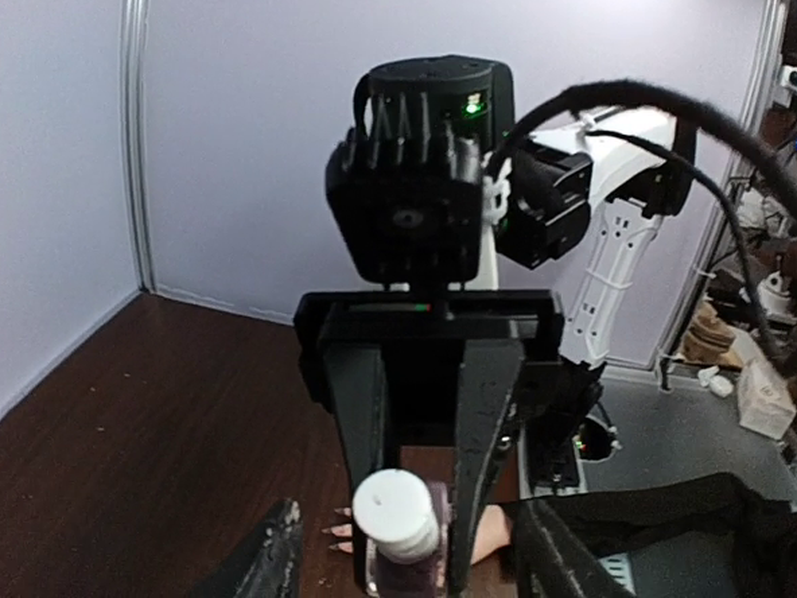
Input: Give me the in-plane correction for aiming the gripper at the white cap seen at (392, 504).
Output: Left 4 mm, then up 13 mm
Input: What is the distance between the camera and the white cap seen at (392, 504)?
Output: 83 mm
